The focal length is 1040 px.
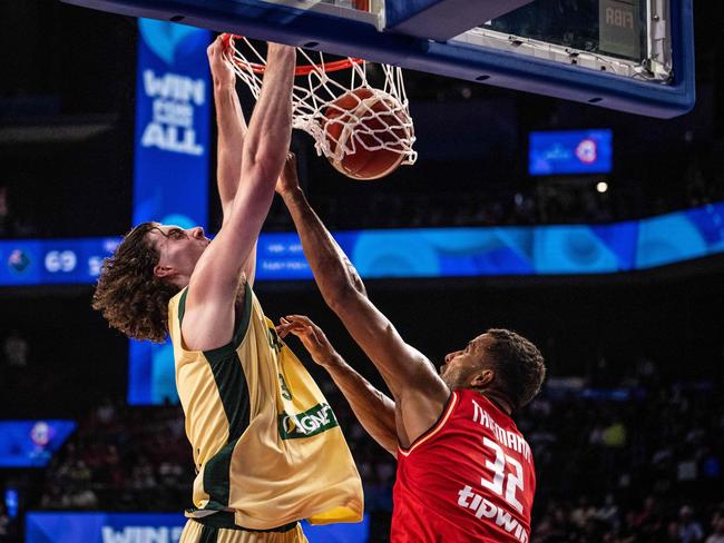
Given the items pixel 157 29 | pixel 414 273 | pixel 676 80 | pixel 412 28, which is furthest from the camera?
pixel 414 273

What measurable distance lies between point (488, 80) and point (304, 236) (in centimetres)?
77

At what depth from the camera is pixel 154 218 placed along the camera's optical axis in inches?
558

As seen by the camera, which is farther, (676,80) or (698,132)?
(698,132)

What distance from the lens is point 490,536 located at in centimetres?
326

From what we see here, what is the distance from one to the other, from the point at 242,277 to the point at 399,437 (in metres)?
0.84

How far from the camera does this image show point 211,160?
16.4 meters

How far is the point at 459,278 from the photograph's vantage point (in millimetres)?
18219

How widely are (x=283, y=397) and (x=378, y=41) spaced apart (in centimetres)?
106

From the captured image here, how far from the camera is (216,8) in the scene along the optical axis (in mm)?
2521

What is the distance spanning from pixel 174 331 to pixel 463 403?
38.4 inches

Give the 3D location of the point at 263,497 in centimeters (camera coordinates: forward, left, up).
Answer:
(289, 27, -63)

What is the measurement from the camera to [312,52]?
4344 millimetres

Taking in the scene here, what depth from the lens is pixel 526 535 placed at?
3430mm

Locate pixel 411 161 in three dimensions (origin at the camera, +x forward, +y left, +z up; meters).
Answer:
(3.62, -0.17, 0.38)

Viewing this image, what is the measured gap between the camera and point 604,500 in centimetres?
1203

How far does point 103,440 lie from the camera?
15461 mm

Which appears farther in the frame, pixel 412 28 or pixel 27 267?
pixel 27 267

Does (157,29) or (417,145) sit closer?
(157,29)

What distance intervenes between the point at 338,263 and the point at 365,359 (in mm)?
17244

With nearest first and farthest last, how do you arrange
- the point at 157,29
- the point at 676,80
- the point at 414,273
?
the point at 676,80 → the point at 157,29 → the point at 414,273

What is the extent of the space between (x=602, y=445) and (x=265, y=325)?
11839 millimetres

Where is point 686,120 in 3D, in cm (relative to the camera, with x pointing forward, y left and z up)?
(1989, -619, 288)
